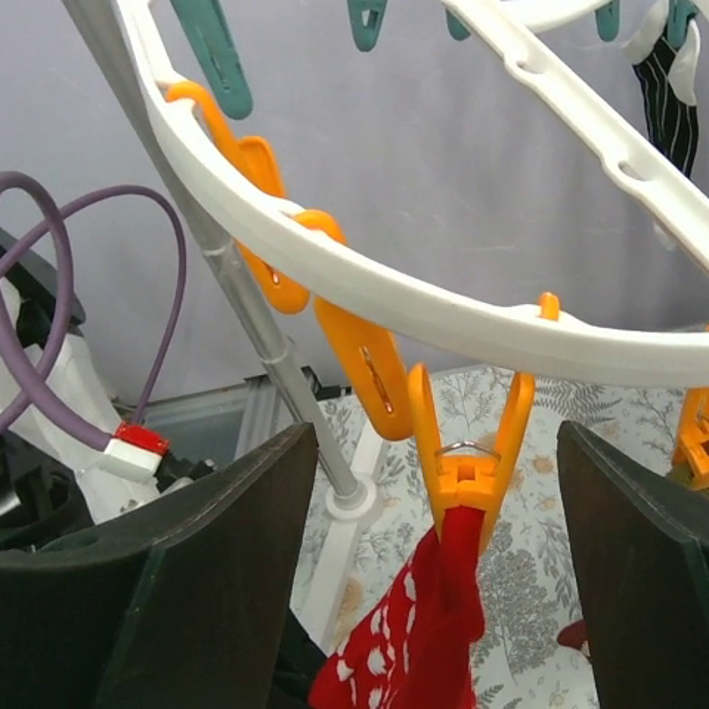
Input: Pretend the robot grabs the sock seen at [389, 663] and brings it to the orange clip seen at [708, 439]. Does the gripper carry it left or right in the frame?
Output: right
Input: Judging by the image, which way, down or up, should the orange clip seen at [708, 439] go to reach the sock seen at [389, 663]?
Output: down
